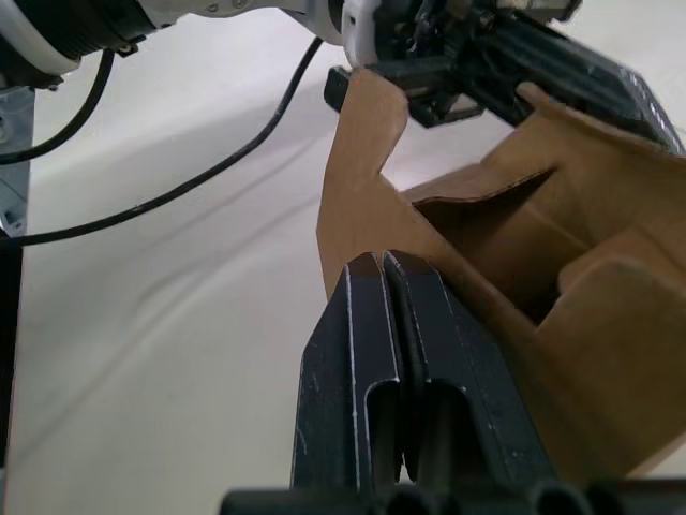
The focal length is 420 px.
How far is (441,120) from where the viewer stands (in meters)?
0.158

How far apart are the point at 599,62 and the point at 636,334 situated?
0.287 feet

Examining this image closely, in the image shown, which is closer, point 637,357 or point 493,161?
point 637,357

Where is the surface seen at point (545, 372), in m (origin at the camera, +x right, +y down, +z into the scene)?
(0.035, 0.020, 0.073)

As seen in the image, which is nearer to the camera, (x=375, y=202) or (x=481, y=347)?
(x=481, y=347)

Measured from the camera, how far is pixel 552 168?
0.112 metres

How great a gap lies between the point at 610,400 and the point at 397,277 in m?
0.041

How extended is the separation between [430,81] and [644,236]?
84 mm

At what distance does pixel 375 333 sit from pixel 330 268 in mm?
57

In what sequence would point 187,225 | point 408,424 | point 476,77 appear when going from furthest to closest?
point 187,225, point 476,77, point 408,424

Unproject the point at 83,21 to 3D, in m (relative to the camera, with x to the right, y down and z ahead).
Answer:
(-0.117, -0.106, 0.188)

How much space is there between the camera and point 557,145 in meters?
0.111

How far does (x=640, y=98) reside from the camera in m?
0.113

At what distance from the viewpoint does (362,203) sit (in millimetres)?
109

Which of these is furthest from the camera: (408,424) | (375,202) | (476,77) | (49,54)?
(49,54)

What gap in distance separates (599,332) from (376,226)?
2.08 inches

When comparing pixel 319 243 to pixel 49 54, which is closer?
pixel 319 243

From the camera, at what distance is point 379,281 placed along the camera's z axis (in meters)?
0.077

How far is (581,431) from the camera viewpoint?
7.0cm

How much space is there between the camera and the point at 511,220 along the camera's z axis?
118 mm

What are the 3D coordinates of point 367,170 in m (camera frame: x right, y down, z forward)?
(0.006, -0.022, 0.107)

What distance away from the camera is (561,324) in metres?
0.072

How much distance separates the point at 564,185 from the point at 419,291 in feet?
0.208
